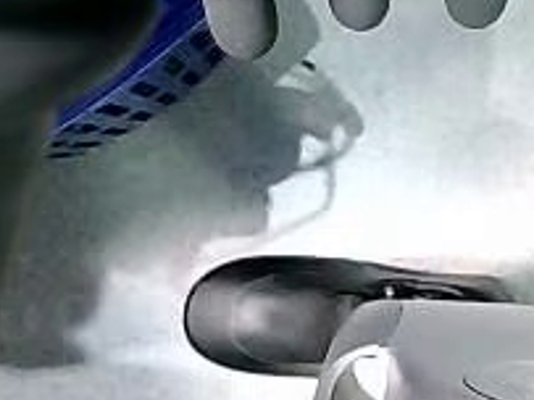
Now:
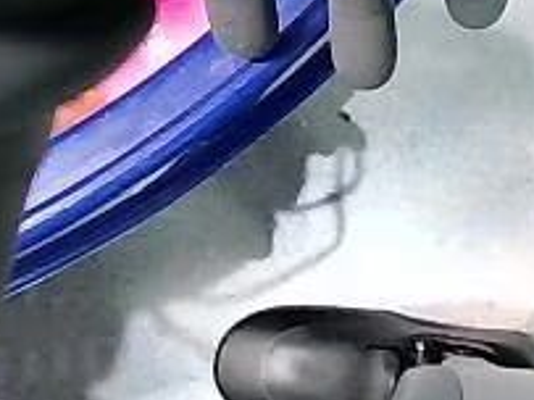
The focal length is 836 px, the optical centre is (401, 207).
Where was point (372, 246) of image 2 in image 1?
[340, 194]
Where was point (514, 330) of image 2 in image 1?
[484, 274]
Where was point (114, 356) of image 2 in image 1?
[84, 312]
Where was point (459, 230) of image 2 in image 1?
[427, 176]
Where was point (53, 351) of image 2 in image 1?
[21, 309]
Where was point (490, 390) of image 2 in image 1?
[429, 316]
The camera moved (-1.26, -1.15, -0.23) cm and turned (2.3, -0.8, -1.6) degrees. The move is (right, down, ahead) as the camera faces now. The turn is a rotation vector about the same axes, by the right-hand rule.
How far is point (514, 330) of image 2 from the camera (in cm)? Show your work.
In image 1: (484, 274)
Lens distortion: small
With the camera's turn undone = (484, 274) rotated by (-2.3, 0.8, 1.6) degrees = (494, 310)
Shift in x = 494 - 514 = -20 px
Pixels from centre = 494 - 401 = 93 px
Depth = (focal length * move right - pixels from centre * move ahead) / shift = (836 * (-1.26) - 93 * (-0.23)) / (-20) = (-1053.36 - (-21.39)) / (-20) = -1031.97 / (-20) = 51.6 cm
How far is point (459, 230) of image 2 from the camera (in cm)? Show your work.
In image 1: (427, 176)
Lens distortion: small
With the camera's turn undone = (427, 176) rotated by (-2.3, 0.8, 1.6) degrees = (439, 210)
Shift in x = 439 - 459 = -20 px
Pixels from centre = 439 - 401 = 38 px
Depth = (focal length * move right - pixels from centre * move ahead) / shift = (836 * (-1.26) - 38 * (-0.23)) / (-20) = (-1053.36 - (-8.74)) / (-20) = -1044.62 / (-20) = 52.2 cm
